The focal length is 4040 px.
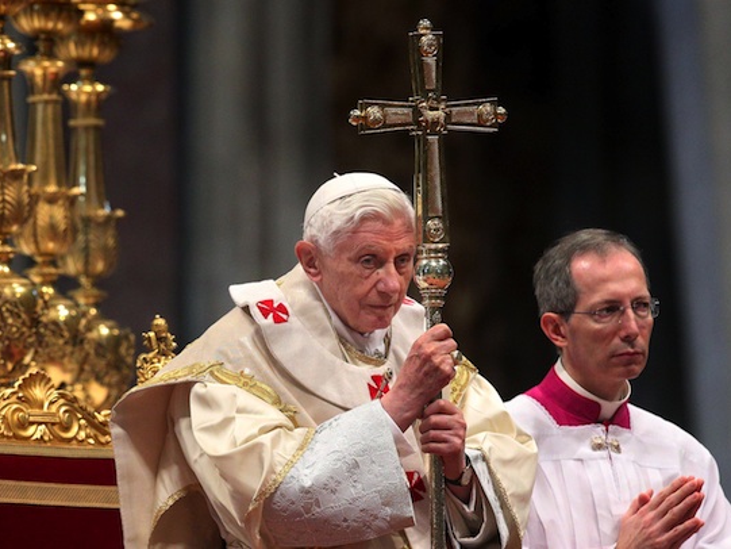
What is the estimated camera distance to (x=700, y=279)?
14626 mm

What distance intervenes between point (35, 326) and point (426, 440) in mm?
5104

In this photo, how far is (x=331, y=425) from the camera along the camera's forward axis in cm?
902

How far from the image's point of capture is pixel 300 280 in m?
9.76

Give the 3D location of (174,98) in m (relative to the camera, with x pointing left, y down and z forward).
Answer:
(0.83, -0.77, 17.64)

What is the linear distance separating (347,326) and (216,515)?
0.59 meters

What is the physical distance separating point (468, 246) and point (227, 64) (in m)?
1.62

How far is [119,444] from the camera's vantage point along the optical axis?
9452mm

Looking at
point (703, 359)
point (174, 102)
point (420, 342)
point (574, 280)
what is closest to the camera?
point (420, 342)

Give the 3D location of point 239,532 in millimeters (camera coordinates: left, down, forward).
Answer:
(283, 579, 9093)

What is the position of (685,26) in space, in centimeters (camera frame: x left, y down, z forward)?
(-117, -91, 1482)

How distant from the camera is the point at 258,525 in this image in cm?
894

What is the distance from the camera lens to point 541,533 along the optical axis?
1014 centimetres

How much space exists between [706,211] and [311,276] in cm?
529

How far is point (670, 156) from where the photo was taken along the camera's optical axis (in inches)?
589

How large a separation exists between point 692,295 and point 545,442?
14.0ft

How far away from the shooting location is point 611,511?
1021 cm

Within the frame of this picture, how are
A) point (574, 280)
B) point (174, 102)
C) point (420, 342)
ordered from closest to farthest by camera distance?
1. point (420, 342)
2. point (574, 280)
3. point (174, 102)

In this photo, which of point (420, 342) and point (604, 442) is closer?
point (420, 342)

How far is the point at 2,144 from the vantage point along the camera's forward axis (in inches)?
547

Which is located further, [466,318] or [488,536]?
[466,318]

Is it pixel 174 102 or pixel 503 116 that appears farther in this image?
pixel 174 102

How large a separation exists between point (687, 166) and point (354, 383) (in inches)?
214
